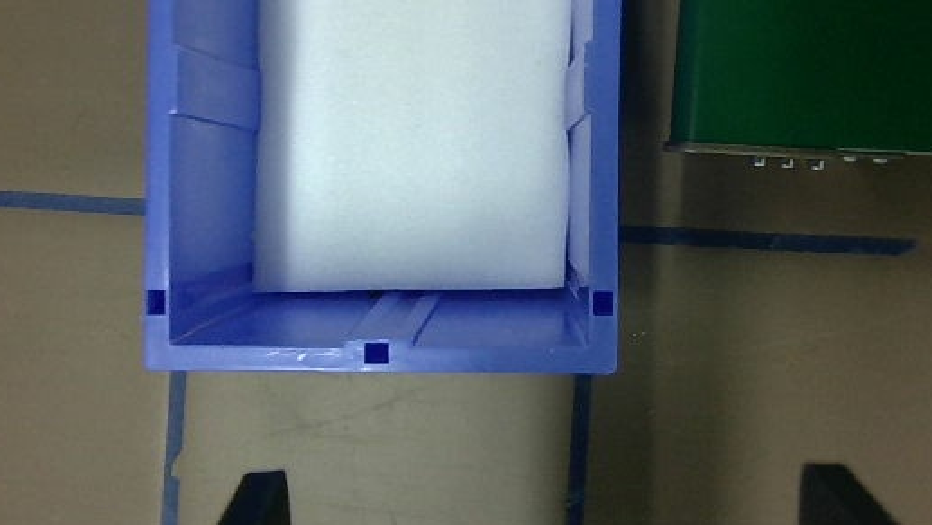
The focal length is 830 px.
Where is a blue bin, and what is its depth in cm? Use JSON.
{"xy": [206, 318], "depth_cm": 38.7}
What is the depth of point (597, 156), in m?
0.345
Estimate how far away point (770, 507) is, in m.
0.476
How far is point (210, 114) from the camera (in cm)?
38.9
